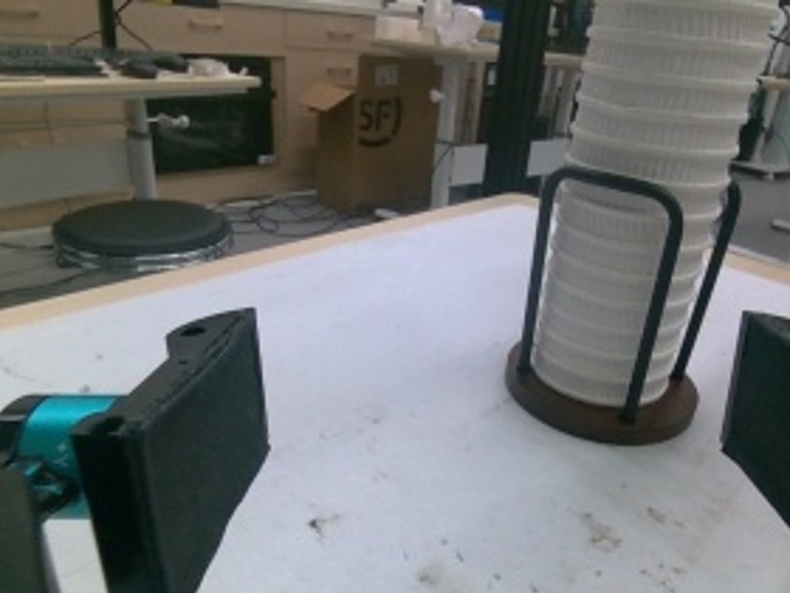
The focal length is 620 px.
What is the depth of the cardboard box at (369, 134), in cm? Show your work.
Real size ≈ 61.1 cm
Edges: (369, 57), (369, 207)
Apparent size = 207 - 57 = 150 px
Depth = focal length · real size / apparent size = 620 · 61.1 / 150 = 252.5 cm
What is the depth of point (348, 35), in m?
2.843
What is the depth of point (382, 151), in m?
2.653
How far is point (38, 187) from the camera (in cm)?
167.6
